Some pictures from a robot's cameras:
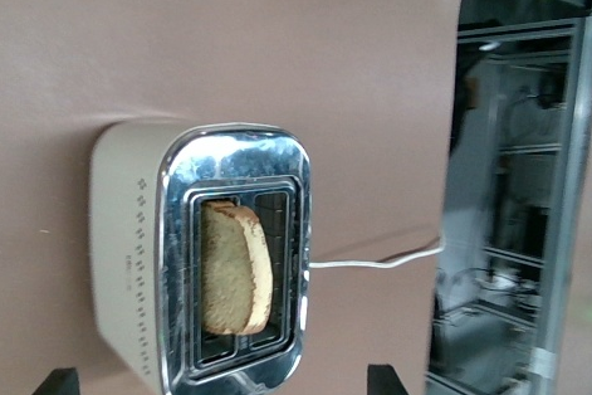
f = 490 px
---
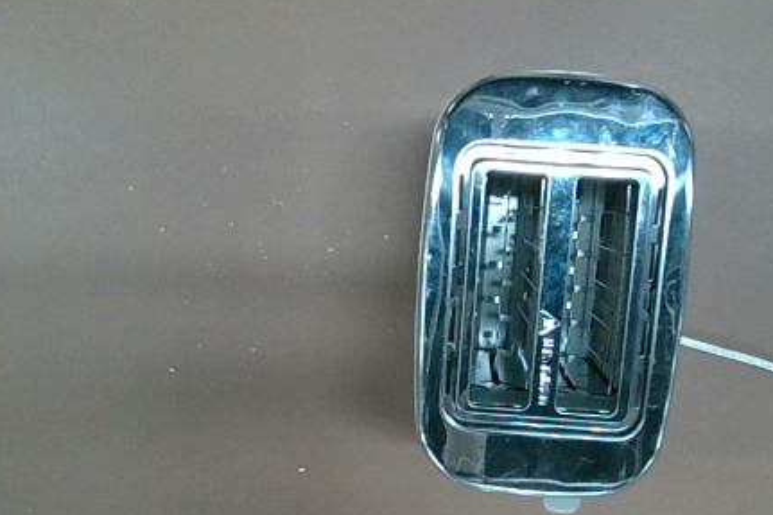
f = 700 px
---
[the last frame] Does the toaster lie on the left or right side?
right
